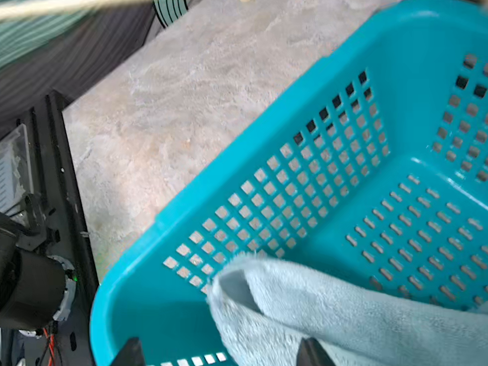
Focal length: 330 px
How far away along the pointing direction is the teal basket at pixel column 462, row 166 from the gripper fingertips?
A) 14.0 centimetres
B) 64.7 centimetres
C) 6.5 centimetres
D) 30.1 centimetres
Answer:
A
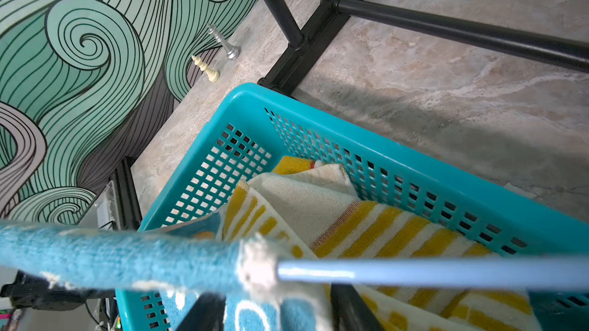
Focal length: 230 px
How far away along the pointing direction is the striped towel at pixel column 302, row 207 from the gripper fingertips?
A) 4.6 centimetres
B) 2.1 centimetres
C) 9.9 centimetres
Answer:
C
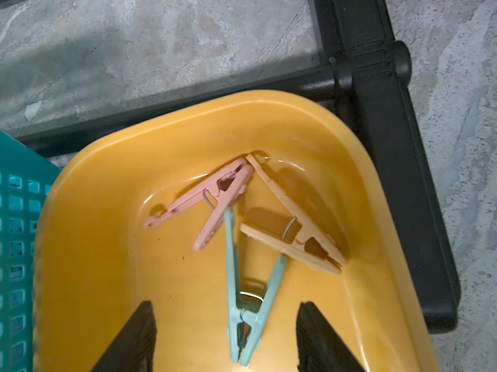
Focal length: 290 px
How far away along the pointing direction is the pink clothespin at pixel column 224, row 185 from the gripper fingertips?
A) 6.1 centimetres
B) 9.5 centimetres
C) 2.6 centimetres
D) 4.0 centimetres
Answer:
B
